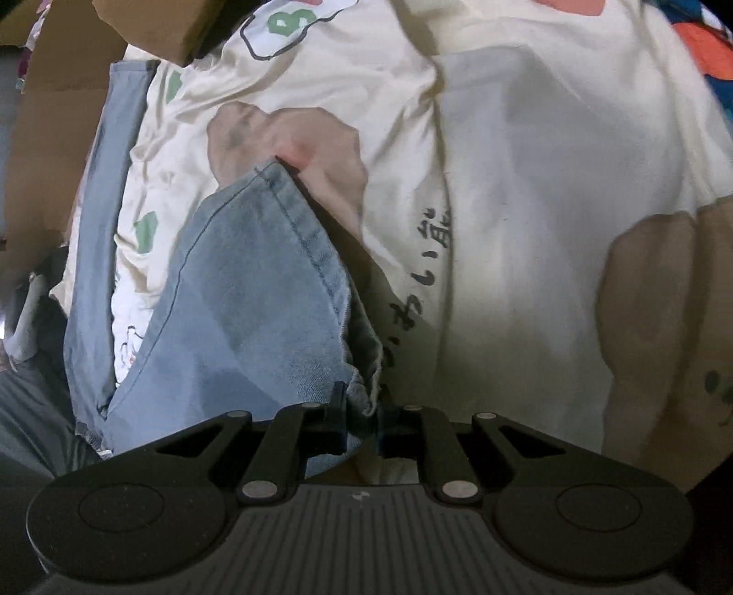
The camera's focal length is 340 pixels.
Say whether point (106, 104) is located less than 20 cm from the camera that shot this. Yes or no?
=> No.
Need depth of point (96, 282) from the camera. (Unit: cm) Number only.
=> 47.7
am i right that point (424, 342) is further from camera than point (613, 378)
Yes or no?
=> Yes.
In three-dimensional space, how far apart are point (325, 190) and point (222, 162)? (Unit: cm) Number only.
=> 12.2
Point (325, 190) is further than point (548, 423) by how much? (Unit: cm) Number only.
=> 4.7
